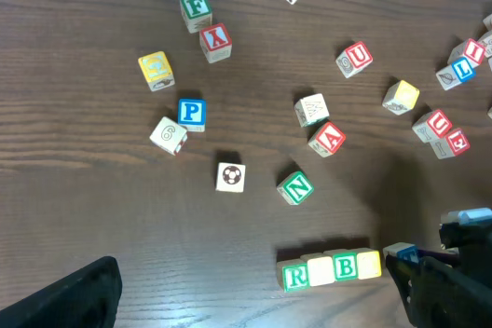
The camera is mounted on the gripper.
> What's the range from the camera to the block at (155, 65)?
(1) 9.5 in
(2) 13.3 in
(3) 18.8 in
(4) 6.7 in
(2) 13.3 in
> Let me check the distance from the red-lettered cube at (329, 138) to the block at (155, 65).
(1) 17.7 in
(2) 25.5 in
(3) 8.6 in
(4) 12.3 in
(3) 8.6 in
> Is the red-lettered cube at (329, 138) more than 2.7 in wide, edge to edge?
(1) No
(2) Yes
(1) No
